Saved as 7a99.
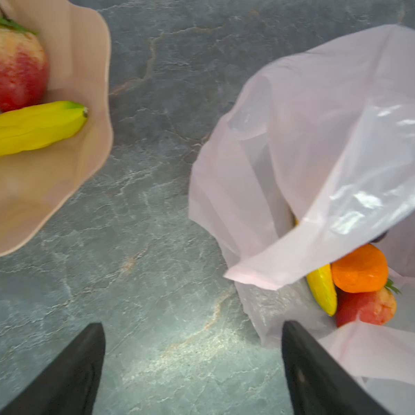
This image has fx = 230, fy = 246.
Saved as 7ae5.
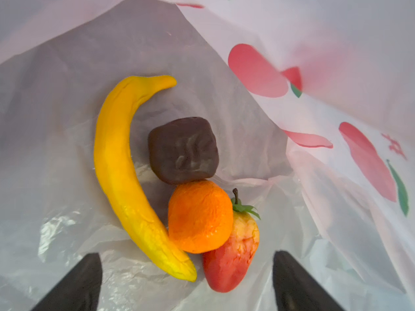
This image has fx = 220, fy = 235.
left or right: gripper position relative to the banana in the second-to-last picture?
left
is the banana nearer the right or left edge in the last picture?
left
